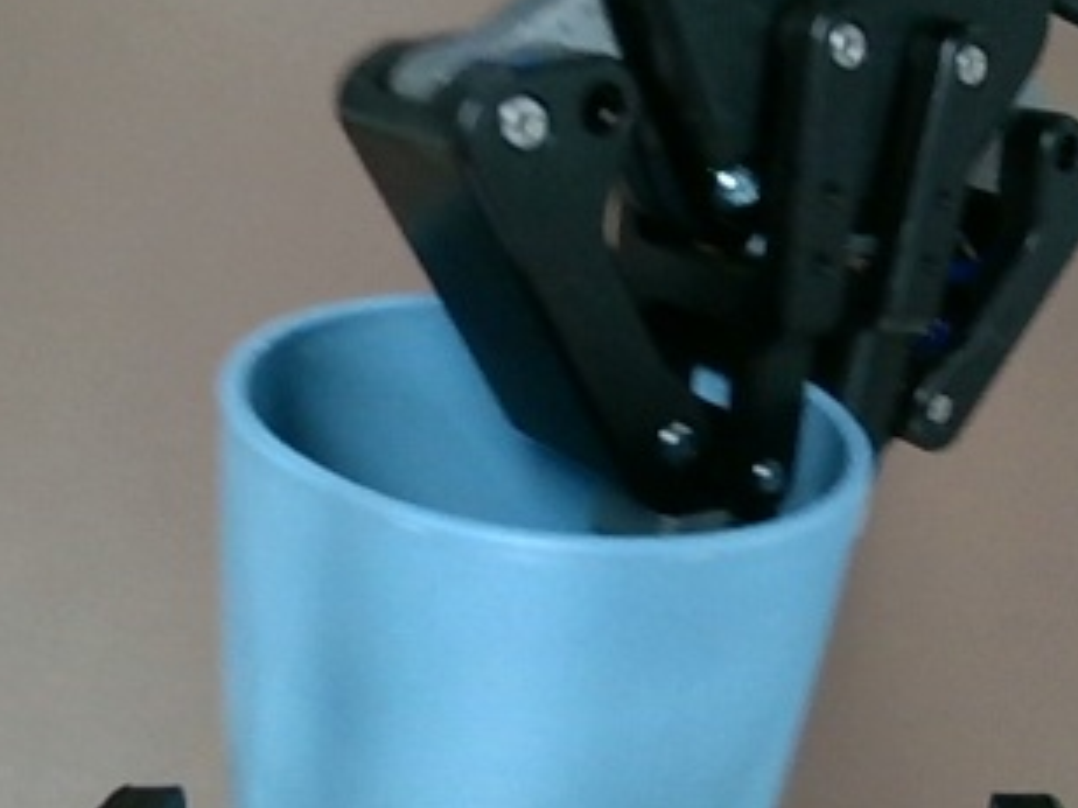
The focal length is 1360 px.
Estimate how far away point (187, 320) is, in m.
0.616
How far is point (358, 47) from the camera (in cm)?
68.5
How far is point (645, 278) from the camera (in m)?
0.187
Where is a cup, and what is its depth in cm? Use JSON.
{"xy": [512, 750], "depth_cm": 15.3}
